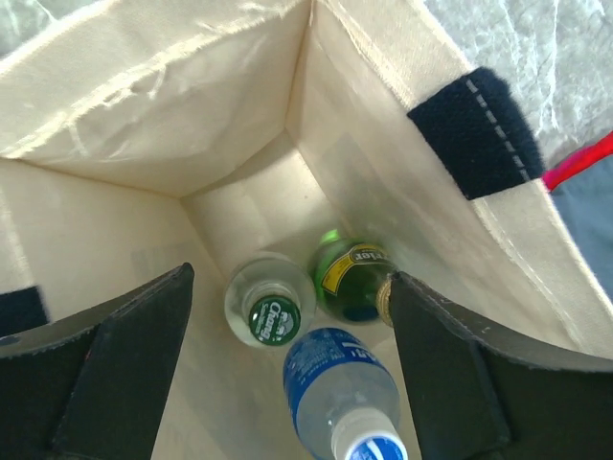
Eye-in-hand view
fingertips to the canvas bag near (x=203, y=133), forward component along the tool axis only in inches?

Roughly 3.1 inches.

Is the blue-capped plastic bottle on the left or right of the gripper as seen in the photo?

Right.

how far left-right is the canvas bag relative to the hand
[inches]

1.8 inches to the left.

